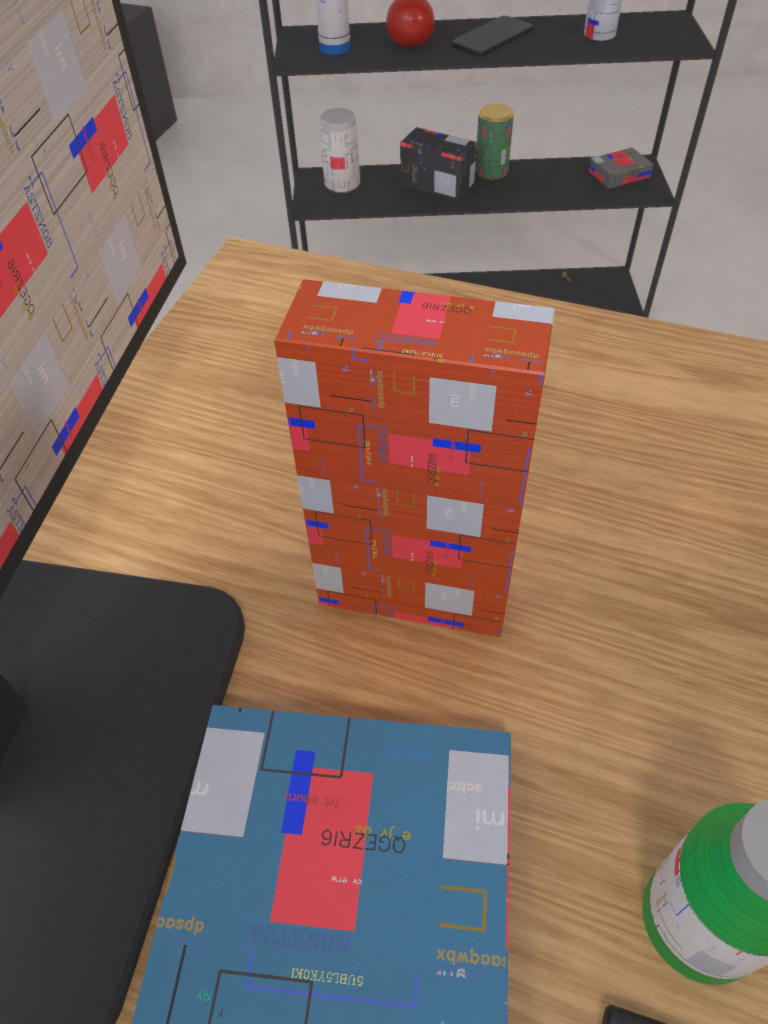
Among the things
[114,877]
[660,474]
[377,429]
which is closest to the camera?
[377,429]

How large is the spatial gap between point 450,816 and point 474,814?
0.010 meters

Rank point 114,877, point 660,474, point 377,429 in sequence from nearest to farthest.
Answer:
point 377,429
point 114,877
point 660,474

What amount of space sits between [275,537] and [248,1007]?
238mm

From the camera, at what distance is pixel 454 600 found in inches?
15.99

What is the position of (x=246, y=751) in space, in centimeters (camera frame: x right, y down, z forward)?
(-6.1, 10.7, 36.4)

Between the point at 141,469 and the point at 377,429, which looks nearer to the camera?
the point at 377,429

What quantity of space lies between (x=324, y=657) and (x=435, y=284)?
0.319 meters

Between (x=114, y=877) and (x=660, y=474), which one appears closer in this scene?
(x=114, y=877)

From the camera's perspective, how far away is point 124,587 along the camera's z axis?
43.9 cm

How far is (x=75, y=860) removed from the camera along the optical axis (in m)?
0.352

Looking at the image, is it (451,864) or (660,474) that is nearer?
(451,864)

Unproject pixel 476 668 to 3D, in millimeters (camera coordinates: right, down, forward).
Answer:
(47, 79, 414)

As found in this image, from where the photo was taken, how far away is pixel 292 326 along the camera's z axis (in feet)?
0.986

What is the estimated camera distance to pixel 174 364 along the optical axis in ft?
1.851

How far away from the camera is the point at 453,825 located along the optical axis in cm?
34.2

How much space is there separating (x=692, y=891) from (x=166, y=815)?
21.9 cm

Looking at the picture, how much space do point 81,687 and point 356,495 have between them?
0.172 meters

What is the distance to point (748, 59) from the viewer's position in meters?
2.394

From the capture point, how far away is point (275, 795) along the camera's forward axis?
352 mm

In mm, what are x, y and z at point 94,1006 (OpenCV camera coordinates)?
(-113, 193, 318)

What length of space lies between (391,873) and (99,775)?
0.470 feet

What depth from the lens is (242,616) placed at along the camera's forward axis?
428 millimetres
